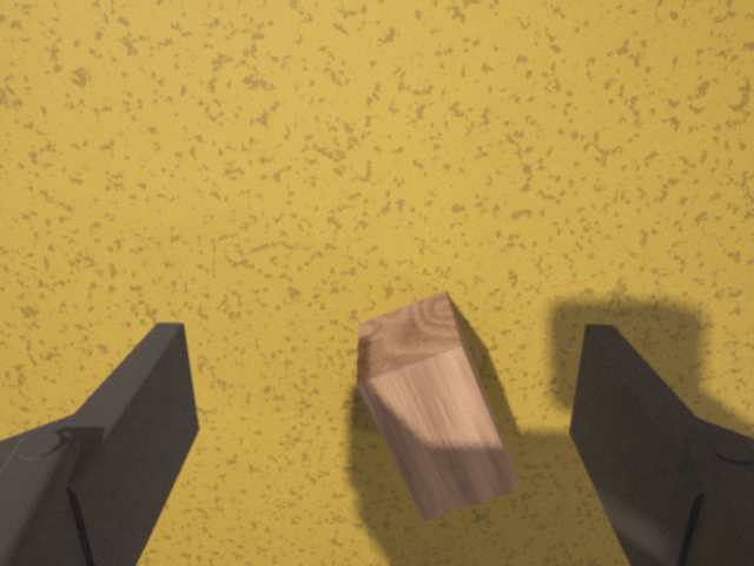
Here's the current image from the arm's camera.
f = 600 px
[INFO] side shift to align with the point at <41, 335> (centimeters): left 12.9
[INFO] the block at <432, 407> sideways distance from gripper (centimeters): right 1.6
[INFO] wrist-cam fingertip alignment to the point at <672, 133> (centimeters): right 9.6, up 2.7
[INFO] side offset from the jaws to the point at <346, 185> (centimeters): left 1.3
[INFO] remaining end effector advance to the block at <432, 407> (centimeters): 6.4
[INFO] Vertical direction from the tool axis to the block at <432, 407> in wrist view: down
